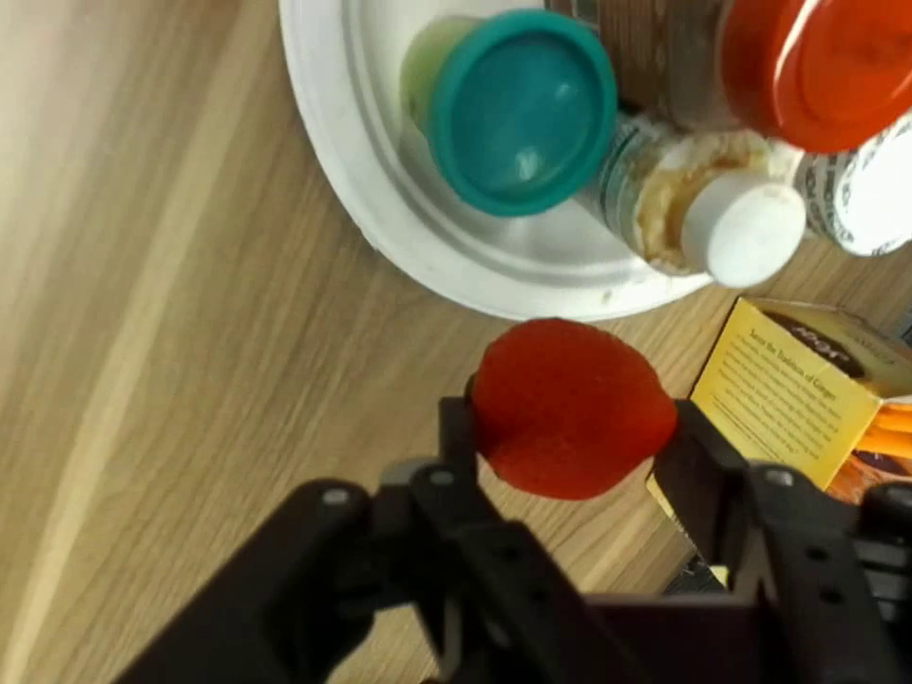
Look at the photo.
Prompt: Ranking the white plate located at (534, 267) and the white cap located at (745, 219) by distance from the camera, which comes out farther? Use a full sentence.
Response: Comparing how far the white plate located at (534, 267) and the white cap located at (745, 219) are from the camera, the farther is the white plate.

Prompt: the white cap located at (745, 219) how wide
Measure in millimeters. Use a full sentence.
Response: Side to side, the width of the white cap located at (745, 219) is about 29 mm.

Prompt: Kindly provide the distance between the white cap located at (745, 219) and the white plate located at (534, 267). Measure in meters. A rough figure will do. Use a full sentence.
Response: A string stretched from the white cap located at (745, 219) to the white plate located at (534, 267) would measure 0.10 m.

